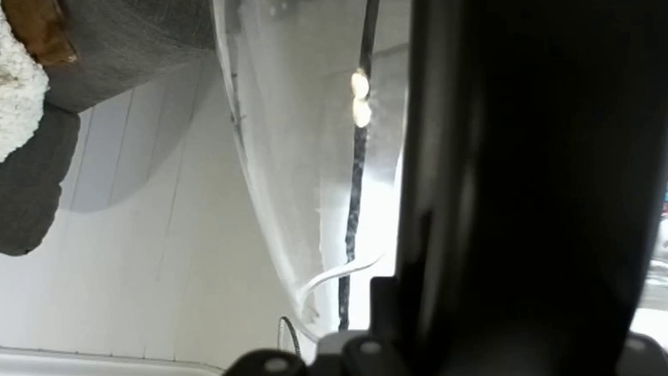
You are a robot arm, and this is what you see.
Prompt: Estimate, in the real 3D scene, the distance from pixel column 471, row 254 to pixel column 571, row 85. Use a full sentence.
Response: Measured point to point, pixel column 471, row 254 and pixel column 571, row 85 are 2.9 centimeters apart.

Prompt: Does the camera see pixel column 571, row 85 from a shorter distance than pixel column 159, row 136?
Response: yes

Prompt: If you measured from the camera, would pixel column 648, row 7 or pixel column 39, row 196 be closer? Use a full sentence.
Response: Between pixel column 648, row 7 and pixel column 39, row 196, the one that comes first in depth is pixel column 648, row 7.

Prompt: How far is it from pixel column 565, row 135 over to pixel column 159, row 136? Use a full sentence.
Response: Between pixel column 565, row 135 and pixel column 159, row 136, the distance is 155.2 centimeters.

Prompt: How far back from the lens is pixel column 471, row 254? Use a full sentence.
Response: Measured from the camera, pixel column 471, row 254 is 9.7 centimeters away.

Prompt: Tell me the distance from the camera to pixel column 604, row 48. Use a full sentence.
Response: The depth at pixel column 604, row 48 is 8.9 centimeters.

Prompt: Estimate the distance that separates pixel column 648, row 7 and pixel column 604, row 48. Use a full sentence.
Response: The real-world distance between pixel column 648, row 7 and pixel column 604, row 48 is approximately 0.8 centimeters.

